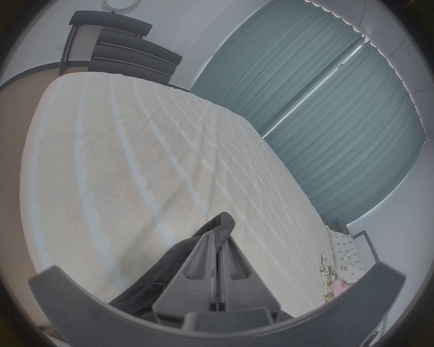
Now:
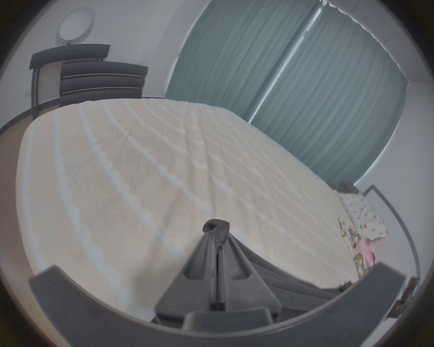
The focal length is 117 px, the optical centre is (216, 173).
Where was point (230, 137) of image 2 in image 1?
[241, 147]
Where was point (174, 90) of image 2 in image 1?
[200, 87]
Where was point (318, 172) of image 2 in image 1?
[315, 203]
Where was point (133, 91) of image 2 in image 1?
[162, 76]
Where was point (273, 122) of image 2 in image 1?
[286, 143]
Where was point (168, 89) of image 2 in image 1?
[195, 85]
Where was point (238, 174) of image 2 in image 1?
[239, 183]
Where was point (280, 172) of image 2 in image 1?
[279, 194]
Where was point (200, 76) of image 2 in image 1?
[229, 80]
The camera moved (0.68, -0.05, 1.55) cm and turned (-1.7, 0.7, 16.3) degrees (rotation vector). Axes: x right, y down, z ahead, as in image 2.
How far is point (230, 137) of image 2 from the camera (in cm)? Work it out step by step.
Match in image 1: (241, 147)
Lens distortion: small
With the camera's turn undone = (241, 147) rotated by (1.7, -0.7, -16.3) degrees = (231, 138)
Disparity in x = 231 − 230 = 1 px, too small to triangulate
Depth ≈ 50.2 cm
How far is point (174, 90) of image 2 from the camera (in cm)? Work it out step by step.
Match in image 1: (200, 87)
Lens distortion: too large to triangulate
Depth ≈ 167.0 cm
